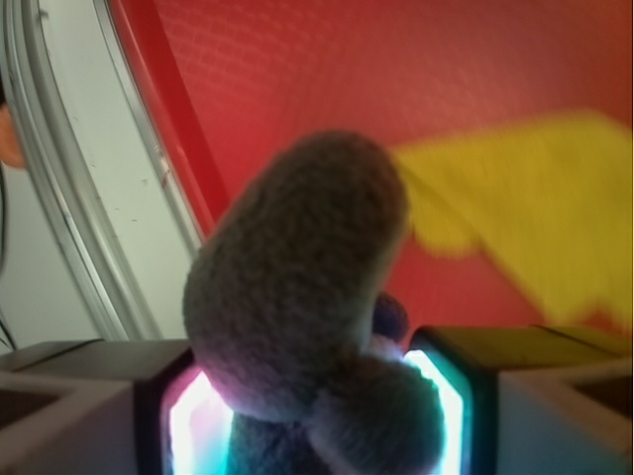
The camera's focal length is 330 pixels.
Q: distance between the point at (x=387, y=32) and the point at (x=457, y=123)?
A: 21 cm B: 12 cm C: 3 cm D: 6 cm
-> D: 6 cm
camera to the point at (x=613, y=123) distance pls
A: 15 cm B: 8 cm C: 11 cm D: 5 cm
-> A: 15 cm
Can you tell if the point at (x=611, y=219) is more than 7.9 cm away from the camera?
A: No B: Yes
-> B: Yes
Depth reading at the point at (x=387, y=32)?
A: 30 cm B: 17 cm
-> B: 17 cm
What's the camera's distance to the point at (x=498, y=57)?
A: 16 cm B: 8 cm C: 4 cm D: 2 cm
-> A: 16 cm
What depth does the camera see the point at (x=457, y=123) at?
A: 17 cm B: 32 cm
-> A: 17 cm
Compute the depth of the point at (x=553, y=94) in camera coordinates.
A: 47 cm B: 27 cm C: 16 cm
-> C: 16 cm
